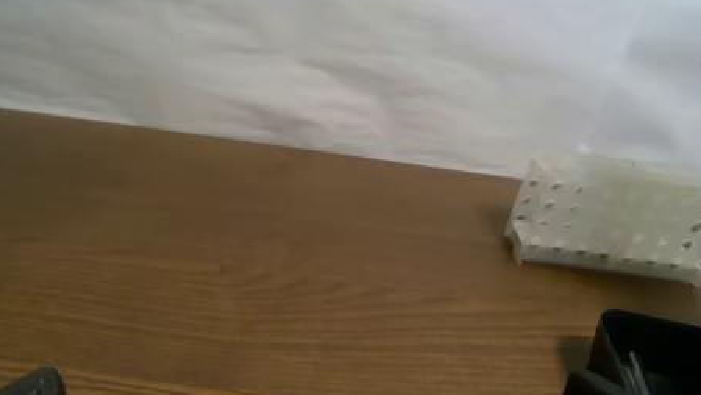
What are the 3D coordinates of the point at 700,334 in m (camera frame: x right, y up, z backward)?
(0.240, -0.095, -0.363)

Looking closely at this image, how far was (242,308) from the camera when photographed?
369 millimetres

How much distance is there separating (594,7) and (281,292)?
0.453 m

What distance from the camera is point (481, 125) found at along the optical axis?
0.627 meters

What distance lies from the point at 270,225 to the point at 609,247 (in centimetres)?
31.7

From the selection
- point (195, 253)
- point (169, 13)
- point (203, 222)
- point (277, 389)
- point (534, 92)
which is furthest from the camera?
point (534, 92)

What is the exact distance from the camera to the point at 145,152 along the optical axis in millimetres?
575

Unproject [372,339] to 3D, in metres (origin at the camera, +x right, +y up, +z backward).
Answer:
(0.015, -0.102, -0.363)

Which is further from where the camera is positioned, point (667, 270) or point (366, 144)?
point (366, 144)

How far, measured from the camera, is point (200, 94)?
61.3 cm

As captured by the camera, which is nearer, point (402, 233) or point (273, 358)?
point (273, 358)

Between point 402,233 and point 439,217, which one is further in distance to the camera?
point 439,217

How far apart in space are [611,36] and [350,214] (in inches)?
13.72

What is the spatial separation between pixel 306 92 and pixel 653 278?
41.1 centimetres

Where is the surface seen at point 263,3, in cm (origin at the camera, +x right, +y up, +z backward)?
(-9.8, 21.6, -56.4)

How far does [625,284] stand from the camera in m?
0.481

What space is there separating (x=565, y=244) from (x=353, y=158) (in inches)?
10.52

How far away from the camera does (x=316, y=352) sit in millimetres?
342

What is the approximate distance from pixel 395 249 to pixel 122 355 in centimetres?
25.4

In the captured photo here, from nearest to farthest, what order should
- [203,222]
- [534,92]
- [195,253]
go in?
1. [195,253]
2. [203,222]
3. [534,92]

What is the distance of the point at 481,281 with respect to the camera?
1.472 ft

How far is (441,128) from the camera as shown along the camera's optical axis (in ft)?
2.063

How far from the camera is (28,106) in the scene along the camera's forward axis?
2.046ft
